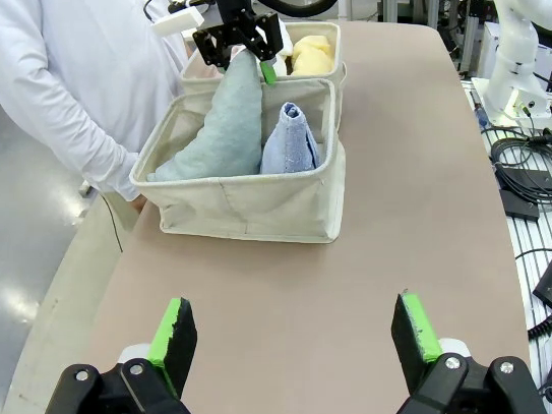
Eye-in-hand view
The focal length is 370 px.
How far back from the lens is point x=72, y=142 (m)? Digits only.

0.594

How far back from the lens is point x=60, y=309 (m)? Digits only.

1.499

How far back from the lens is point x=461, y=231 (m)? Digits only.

0.499

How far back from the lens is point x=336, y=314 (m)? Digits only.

0.448

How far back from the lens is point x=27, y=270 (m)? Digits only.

1.672

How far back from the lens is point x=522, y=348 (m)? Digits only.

0.373

